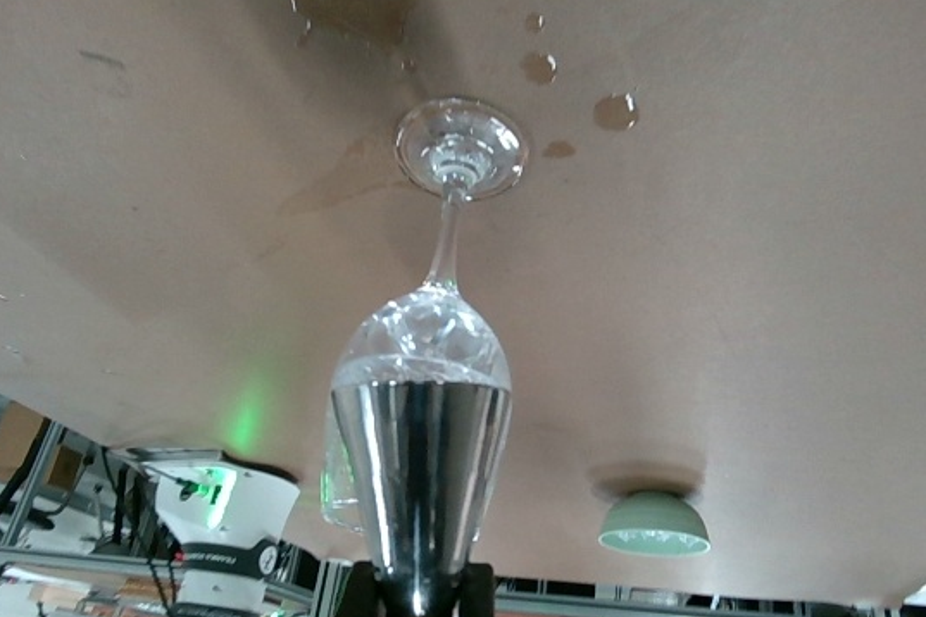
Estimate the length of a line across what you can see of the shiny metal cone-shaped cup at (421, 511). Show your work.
Actual size ≈ 5.0 cm
Opposite edges: (421, 383), (421, 616)
Apparent size = 616 − 383 = 233 px
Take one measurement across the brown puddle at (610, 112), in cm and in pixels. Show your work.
Actual size ≈ 2.1 cm
Opposite edges: (594, 112), (638, 112)
Apparent size = 638 − 594 = 44 px
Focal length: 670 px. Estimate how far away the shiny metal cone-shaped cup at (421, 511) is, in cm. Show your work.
Distance = focal length × actual size / apparent size = 670 × 5.0 / 233 = 14.4 cm
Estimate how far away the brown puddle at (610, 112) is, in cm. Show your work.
Distance = focal length × actual size / apparent size = 670 × 2.1 / 44 = 32.0 cm
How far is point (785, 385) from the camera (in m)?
0.54
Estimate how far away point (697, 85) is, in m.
0.29
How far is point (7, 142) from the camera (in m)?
0.38
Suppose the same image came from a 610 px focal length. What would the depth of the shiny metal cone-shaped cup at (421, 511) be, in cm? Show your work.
Distance = focal length × actual size / apparent size = 610 × 5.0 / 233 = 13.1 cm
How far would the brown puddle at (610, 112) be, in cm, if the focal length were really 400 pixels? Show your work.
Distance = focal length × actual size / apparent size = 400 × 2.1 / 44 = 19.1 cm
